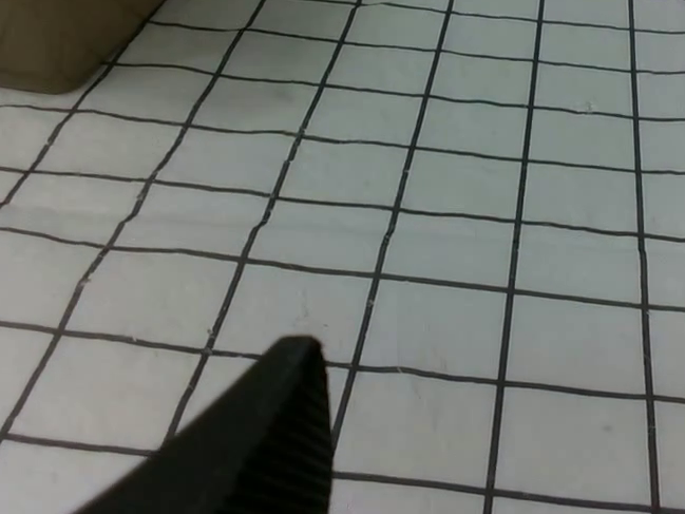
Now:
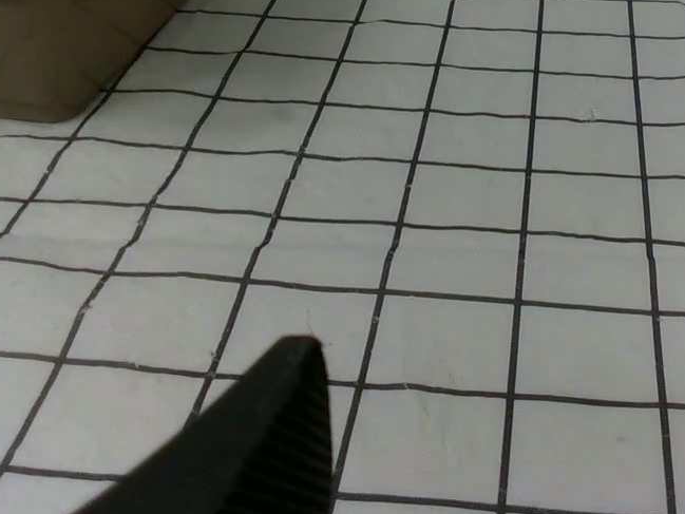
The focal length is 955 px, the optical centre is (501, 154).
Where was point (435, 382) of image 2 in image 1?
[427, 367]
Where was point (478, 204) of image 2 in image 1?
[474, 192]
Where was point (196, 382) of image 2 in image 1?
[193, 358]
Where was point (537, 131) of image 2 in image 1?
[535, 121]
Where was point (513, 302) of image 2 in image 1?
[506, 291]
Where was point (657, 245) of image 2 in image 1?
[648, 239]
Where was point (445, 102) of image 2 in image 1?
[445, 89]
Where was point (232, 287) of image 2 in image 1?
[230, 266]
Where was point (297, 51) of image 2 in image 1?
[298, 31]
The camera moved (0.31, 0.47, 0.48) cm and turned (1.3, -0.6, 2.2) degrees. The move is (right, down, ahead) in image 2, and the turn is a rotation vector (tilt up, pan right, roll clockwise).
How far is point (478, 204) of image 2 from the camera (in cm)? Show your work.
Same point in image 1: (474, 192)
Lens distortion: small
Without the rotation = (474, 192) rotated by (-1.3, 0.6, -2.2) degrees = (486, 215)
Disparity in y = 215 - 204 = 11 px
Pixels from centre = 215 - 154 = 61 px
Depth = (focal length * move down - pixels from centre * move ahead) / disparity = (955 * 0.47 - 61 * 0.48) / 11 = (448.85 - 29.28) / 11 = 419.57 / 11 = 38.1 cm
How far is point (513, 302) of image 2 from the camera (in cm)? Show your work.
Same point in image 1: (506, 291)
Lens distortion: small
Without the rotation = (506, 291) rotated by (-1.3, 0.6, -2.2) degrees = (522, 313)
Disparity in y = 313 - 302 = 11 px
Pixels from centre = 313 - 154 = 159 px
Depth = (focal length * move down - pixels from centre * move ahead) / disparity = (955 * 0.47 - 159 * 0.48) / 11 = (448.85 - 76.32) / 11 = 372.53 / 11 = 33.9 cm
